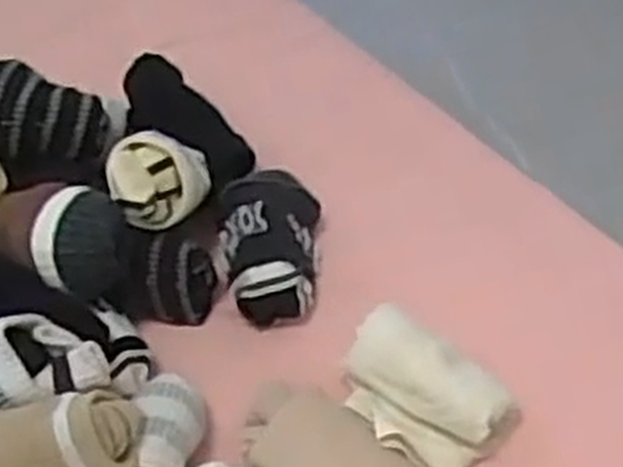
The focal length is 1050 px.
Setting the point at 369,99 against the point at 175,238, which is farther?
the point at 369,99

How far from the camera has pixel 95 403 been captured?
52.7cm

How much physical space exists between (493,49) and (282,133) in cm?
103.4

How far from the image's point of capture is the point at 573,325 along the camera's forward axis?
70.5 cm

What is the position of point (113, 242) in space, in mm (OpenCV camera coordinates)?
(-114, 5, 599)

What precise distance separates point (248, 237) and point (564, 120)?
1118mm

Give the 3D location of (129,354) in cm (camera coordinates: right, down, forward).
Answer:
(-10.5, 7.0, 60.0)

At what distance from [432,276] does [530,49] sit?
3.481ft

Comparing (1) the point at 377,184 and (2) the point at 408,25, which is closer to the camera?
(1) the point at 377,184

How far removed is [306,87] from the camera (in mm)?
750

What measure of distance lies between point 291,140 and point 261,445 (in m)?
0.22

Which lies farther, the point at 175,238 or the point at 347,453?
the point at 175,238

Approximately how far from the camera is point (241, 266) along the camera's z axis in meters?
0.62

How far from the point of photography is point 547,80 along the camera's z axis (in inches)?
65.12

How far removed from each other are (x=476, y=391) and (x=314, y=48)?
1.038ft

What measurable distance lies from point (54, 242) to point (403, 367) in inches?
8.26

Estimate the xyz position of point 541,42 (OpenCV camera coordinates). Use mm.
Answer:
(363, -301, 1664)

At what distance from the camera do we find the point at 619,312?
2.310ft

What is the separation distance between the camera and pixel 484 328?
70.0 cm

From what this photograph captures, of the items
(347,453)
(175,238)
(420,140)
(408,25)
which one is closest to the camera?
(347,453)

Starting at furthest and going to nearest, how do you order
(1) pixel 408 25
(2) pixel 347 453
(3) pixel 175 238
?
1. (1) pixel 408 25
2. (3) pixel 175 238
3. (2) pixel 347 453

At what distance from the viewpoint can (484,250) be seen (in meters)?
0.69

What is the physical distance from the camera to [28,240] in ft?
1.95
